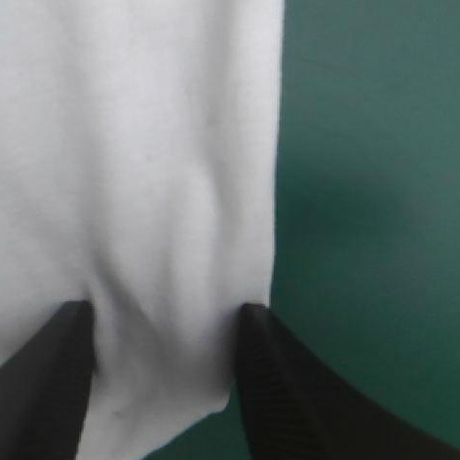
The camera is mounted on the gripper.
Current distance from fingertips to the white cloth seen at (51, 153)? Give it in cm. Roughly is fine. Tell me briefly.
Close to 5cm.
